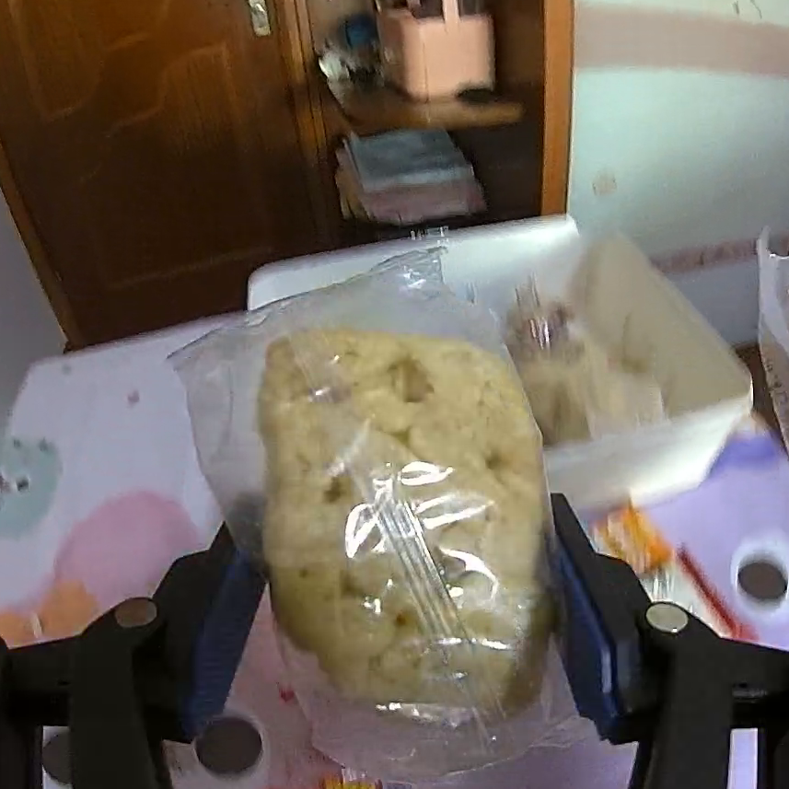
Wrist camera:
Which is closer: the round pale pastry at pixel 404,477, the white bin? The round pale pastry.
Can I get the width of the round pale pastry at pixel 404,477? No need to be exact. Looks like 0.05 m.
